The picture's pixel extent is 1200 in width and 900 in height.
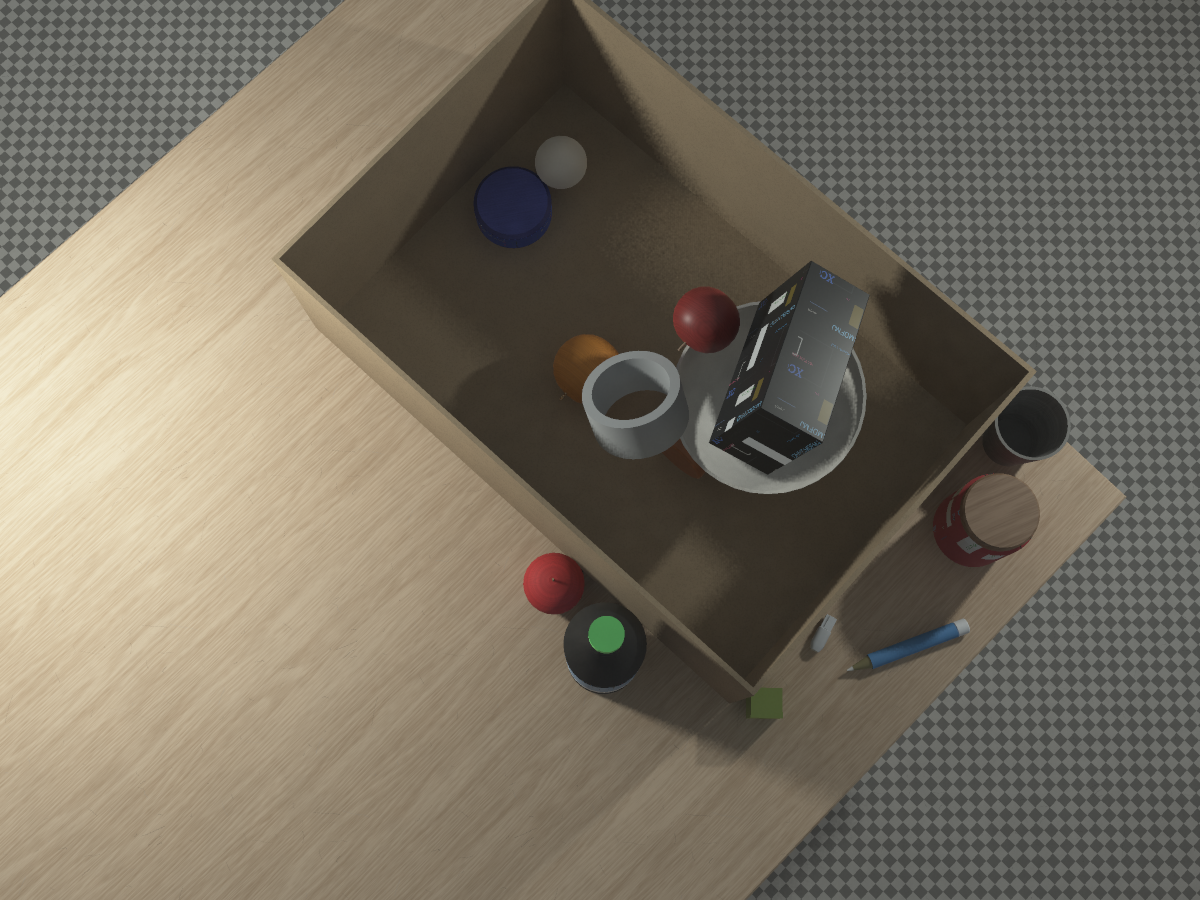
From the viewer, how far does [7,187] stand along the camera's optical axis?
2.261m

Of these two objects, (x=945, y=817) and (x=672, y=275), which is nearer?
(x=672, y=275)

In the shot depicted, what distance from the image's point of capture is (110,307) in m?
1.523

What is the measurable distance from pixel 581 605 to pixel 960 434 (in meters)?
0.439

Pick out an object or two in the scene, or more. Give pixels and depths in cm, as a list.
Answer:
- plug (822, 634): 144.0 cm
- ball (561, 162): 148.3 cm

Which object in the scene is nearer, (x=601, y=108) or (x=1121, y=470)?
(x=601, y=108)

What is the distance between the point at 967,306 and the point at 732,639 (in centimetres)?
99.8

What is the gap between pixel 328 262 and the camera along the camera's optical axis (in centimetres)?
140.4

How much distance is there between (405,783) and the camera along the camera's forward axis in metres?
1.419

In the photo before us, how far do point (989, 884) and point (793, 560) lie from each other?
0.861 m

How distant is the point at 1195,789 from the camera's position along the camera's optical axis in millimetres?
2074

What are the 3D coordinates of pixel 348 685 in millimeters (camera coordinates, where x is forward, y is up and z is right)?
(1439, -244, -260)

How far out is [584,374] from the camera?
4.701 ft

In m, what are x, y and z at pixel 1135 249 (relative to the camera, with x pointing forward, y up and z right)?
(2.252, 0.325, 0.868)

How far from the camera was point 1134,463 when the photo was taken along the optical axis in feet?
7.145

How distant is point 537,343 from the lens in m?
1.515

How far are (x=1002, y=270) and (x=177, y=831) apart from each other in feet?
4.992

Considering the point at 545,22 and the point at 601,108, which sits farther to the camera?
the point at 601,108
